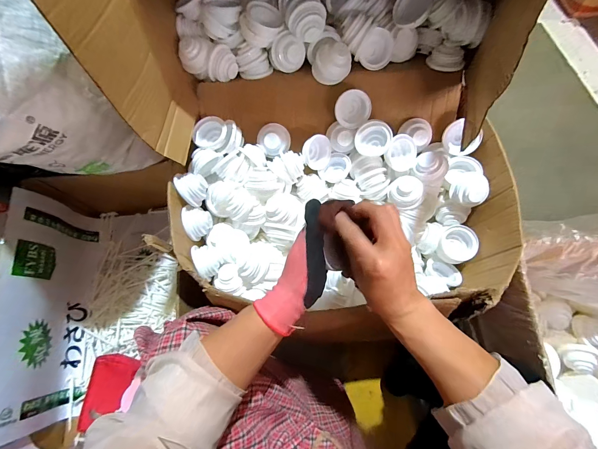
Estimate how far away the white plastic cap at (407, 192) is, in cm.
58.1
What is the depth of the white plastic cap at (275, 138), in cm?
61.6
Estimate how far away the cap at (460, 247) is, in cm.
59.5
